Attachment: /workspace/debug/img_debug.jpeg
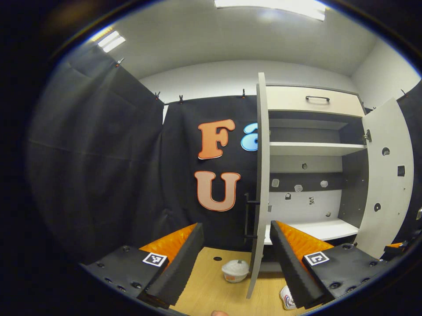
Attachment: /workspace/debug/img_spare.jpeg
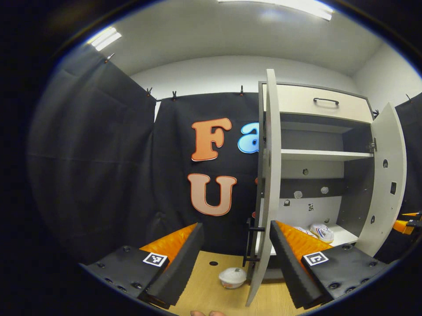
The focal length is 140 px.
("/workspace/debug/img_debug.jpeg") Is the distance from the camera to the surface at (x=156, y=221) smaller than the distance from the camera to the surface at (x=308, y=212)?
No.

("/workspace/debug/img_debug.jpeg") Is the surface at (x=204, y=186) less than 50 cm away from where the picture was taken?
No.

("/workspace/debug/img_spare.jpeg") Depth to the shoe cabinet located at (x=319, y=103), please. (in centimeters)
Roughly 39.1 cm.

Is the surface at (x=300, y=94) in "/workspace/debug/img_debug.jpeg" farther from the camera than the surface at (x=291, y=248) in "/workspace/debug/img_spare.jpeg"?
Yes.

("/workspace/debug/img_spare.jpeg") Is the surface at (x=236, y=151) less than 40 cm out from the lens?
No.

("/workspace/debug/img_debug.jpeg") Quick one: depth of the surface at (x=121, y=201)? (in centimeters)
Roughly 65.3 cm.

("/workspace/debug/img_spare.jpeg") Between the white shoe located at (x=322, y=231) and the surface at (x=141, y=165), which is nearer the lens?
The white shoe located at (x=322, y=231).

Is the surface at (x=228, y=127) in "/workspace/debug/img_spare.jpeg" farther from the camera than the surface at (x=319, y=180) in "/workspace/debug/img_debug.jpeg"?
Yes.

